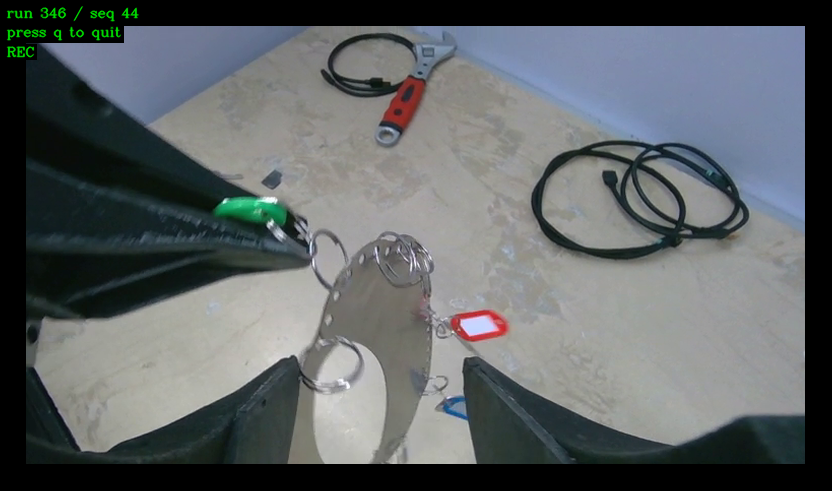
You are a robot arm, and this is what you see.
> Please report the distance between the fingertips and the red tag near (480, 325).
Around 13.0 inches
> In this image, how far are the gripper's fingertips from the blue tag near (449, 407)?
Around 11.8 inches
